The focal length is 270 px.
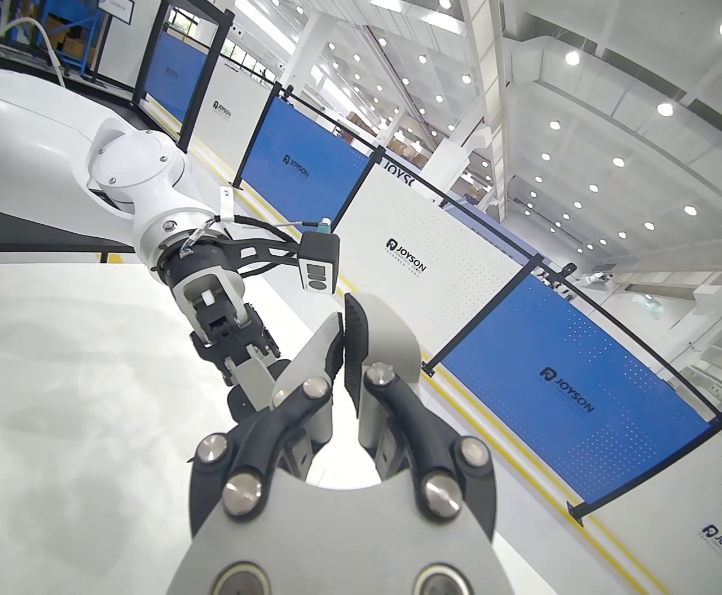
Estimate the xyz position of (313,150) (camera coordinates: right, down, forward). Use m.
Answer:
(-0.275, -0.842, 1.746)

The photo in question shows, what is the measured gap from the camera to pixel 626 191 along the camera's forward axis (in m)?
3.513

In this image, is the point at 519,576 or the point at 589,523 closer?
the point at 519,576

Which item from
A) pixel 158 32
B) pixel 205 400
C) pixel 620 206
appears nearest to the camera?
pixel 205 400

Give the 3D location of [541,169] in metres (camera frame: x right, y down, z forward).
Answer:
(3.007, -1.846, 4.389)

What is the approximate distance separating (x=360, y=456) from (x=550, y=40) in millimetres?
3941

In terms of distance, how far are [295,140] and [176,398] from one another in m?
1.782

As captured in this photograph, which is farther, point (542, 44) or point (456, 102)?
point (456, 102)

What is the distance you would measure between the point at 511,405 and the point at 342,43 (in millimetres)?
5433

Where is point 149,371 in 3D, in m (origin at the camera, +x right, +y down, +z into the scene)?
(-0.278, 0.119, 0.361)

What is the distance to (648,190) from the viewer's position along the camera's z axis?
126.33 inches

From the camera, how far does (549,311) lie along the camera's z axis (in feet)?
3.980

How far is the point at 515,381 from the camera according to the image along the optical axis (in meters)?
1.327

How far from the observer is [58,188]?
0.198 meters

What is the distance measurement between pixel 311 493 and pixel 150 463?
13.57 inches

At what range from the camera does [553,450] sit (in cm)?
130.2

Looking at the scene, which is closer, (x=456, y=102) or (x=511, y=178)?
(x=456, y=102)

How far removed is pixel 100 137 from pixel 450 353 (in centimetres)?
151.2

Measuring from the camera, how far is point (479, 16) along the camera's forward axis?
248.6 centimetres

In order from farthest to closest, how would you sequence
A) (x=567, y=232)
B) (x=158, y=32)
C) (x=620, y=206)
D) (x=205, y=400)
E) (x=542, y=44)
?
(x=567, y=232) → (x=620, y=206) → (x=542, y=44) → (x=158, y=32) → (x=205, y=400)

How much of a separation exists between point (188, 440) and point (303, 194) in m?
1.695

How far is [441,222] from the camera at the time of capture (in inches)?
56.76

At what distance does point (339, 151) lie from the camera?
1694 millimetres
